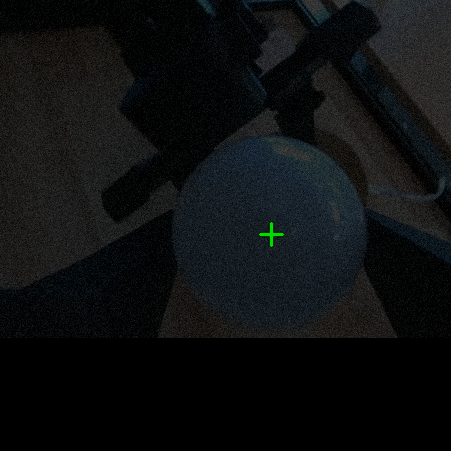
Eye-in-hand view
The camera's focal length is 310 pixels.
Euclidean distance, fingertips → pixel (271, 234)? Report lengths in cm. Approximately 2.8 centimetres.
